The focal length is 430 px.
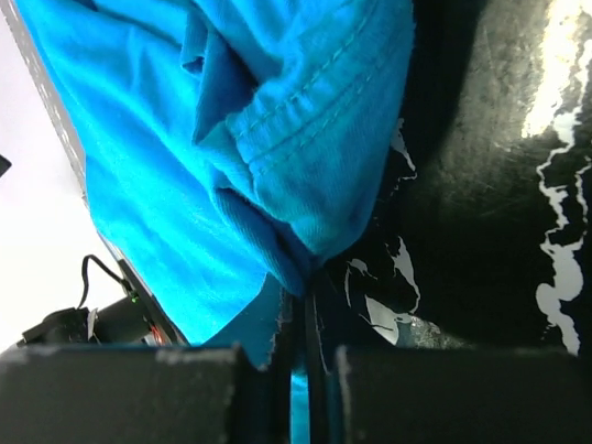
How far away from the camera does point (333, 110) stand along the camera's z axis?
0.257ft

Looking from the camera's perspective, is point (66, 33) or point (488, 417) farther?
point (66, 33)

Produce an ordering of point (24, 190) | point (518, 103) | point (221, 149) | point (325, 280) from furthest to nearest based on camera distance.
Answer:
point (24, 190), point (325, 280), point (221, 149), point (518, 103)

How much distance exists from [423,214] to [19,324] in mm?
977

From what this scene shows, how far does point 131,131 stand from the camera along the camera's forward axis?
0.506ft

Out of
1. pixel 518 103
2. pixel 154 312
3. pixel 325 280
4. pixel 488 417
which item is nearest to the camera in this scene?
pixel 488 417

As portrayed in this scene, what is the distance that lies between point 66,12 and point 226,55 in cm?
9.4

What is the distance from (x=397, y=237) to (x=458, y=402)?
7.9cm

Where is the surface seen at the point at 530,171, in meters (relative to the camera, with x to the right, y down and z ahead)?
(0.040, -0.009, 0.072)

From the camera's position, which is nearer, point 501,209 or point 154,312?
point 501,209

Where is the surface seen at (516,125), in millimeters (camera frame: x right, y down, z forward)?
(37, -16, 70)

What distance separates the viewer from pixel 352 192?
0.090m

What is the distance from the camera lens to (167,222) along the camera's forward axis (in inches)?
7.05

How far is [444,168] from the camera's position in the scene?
0.086 m

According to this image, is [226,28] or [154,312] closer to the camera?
[226,28]

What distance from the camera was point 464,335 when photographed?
0.104 m

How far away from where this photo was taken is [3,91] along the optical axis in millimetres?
650

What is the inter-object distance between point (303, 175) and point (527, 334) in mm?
57

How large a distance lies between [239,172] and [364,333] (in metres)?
0.042

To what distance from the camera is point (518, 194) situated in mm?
75

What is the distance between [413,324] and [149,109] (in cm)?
10.0

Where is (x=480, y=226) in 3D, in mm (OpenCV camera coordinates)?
(37, 1, 86)

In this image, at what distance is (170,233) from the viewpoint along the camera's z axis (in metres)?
0.183
